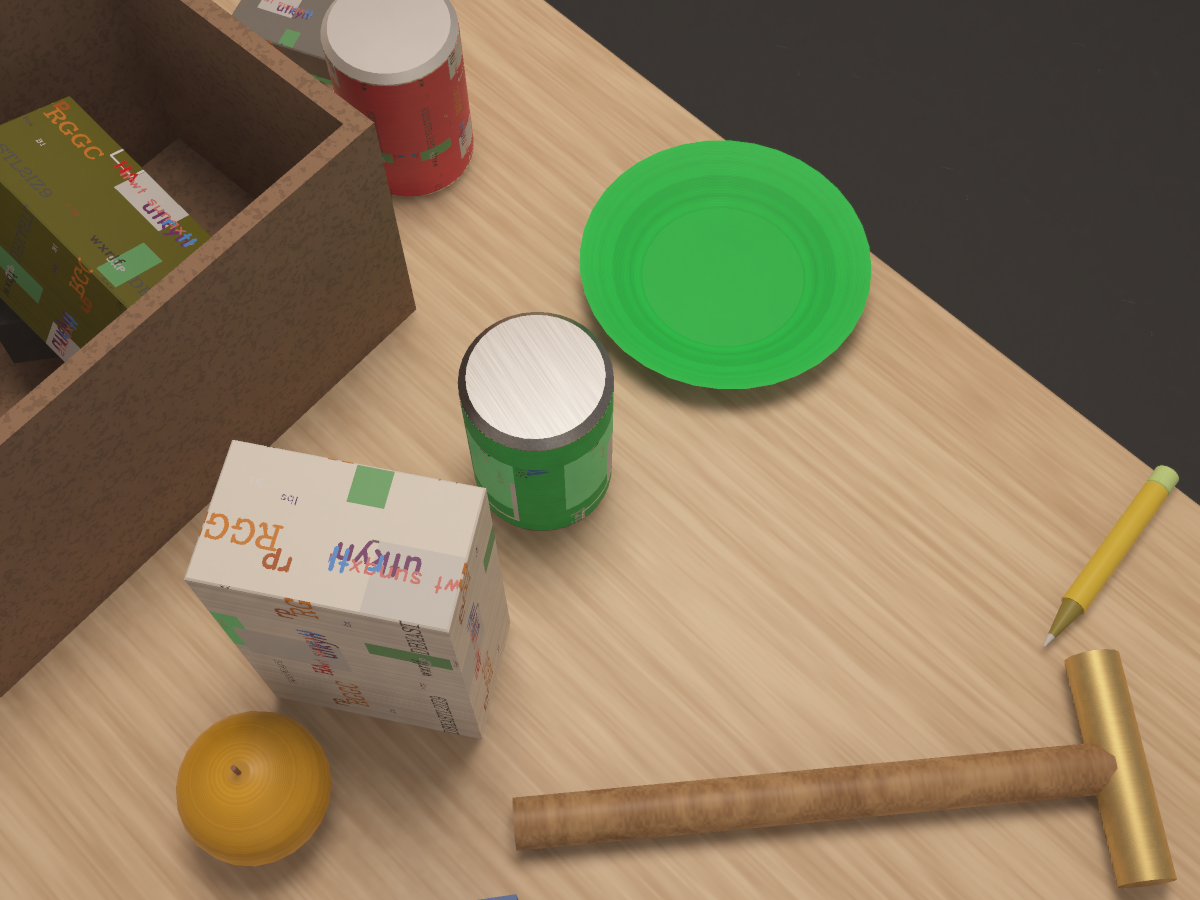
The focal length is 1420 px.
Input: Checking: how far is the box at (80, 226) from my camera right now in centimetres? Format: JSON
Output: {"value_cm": 66.6}
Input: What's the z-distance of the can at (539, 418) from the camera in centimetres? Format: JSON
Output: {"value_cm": 65.9}
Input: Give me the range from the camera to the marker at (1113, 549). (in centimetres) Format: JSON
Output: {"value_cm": 73.6}
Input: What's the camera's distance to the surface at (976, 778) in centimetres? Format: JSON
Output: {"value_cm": 67.4}
